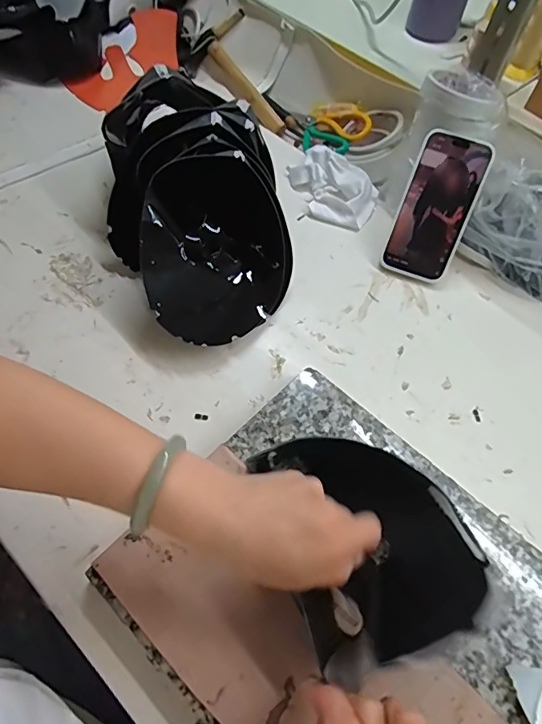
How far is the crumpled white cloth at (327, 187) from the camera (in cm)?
67.3
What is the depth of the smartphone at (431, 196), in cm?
58.3
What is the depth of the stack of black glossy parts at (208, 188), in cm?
57.8
